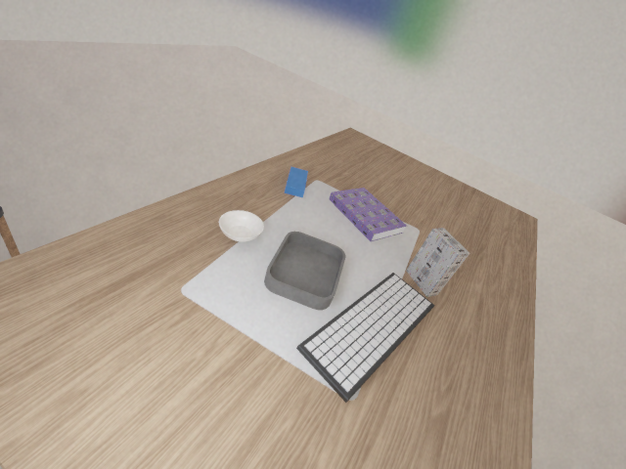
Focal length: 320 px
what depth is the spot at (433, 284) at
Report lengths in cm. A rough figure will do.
Around 80cm.
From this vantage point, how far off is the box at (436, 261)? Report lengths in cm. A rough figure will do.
Around 79cm.
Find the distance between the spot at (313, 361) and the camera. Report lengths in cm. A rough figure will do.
Around 59cm.
